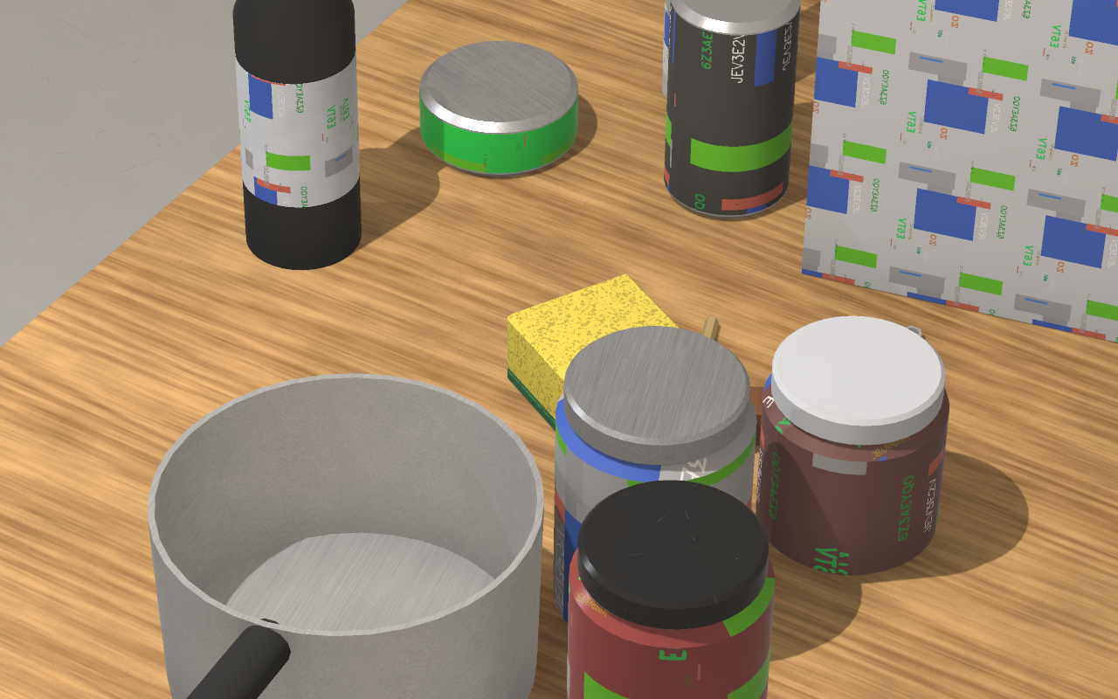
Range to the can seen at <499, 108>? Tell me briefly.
The distance between the lens and the can seen at <499, 108> is 178 cm.
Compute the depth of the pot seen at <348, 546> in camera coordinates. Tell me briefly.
Measured from the camera, the pot seen at <348, 546> is 156 cm away.
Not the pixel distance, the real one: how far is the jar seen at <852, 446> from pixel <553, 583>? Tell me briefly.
Pixel <553, 583> lies at a distance from the jar seen at <852, 446> of about 15 cm.
